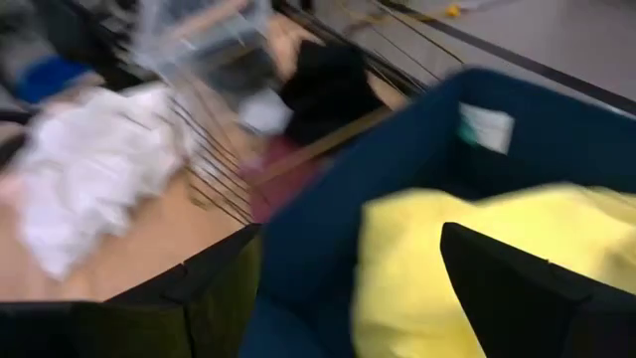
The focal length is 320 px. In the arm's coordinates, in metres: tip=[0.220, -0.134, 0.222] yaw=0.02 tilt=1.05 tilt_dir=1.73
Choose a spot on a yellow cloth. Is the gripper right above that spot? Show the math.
Yellow cloth: at (400, 313)
Spot straight below the gripper: (386, 338)
Error right in the picture ~ 0.012 m
Error up in the picture ~ 0.012 m
Picture right, in the arm's axes = (cos(yaw), sin(yaw)) = (cos(0.02), sin(0.02)) = (1.000, 0.020)
Picture up, in the arm's axes = (-sin(yaw), cos(yaw)) = (-0.020, 1.000)
Move = error right * picture right + error up * picture up = 0.012 * (1.000, 0.020) + 0.012 * (-0.020, 1.000) = (0.012, 0.012) m
Goal = tip + move = (0.220, -0.134) + (0.012, 0.012) = (0.232, -0.122) m
Distance to move = sqrt(0.012**2 + 0.012**2) = 0.017 m
Lined up (within 0.02 m)? 0.017 < 0.02, so yes
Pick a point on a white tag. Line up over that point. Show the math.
White tag: at (491, 123)
Spot straight below the gripper: (386, 338)
Error right in the picture ~ 0.117 m
Error up in the picture ~ 0.166 m
Picture right, in the arm's axes = (cos(yaw), sin(yaw)) = (cos(0.02), sin(0.02)) = (1.000, 0.020)
Picture up, in the arm's axes = (-sin(yaw), cos(yaw)) = (-0.020, 1.000)
Move = error right * picture right + error up * picture up = 0.117 * (1.000, 0.020) + 0.166 * (-0.020, 1.000) = (0.114, 0.168) m
Goal = tip + move = (0.220, -0.134) + (0.114, 0.168) = (0.334, 0.034) m
Distance to move = sqrt(0.114**2 + 0.168**2) = 0.203 m
Lined up to begin with (within 0.02 m)? 0.203 >= 0.02, so no
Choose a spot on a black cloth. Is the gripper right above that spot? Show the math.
Black cloth: at (328, 93)
Spot straight below the gripper: (386, 338)
Error right in the picture ~ -0.026 m
Error up in the picture ~ 0.218 m
Picture right, in the arm's axes = (cos(yaw), sin(yaw)) = (cos(0.02), sin(0.02)) = (1.000, 0.020)
Picture up, in the arm's axes = (-sin(yaw), cos(yaw)) = (-0.020, 1.000)
Move = error right * picture right + error up * picture up = -0.026 * (1.000, 0.020) + 0.218 * (-0.020, 1.000) = (-0.030, 0.217) m
Goal = tip + move = (0.220, -0.134) + (-0.030, 0.217) = (0.190, 0.083) m
Distance to move = sqrt((-0.030)**2 + 0.217**2) = 0.219 m
Lined up (within 0.02 m)? 0.219 >= 0.02, so no
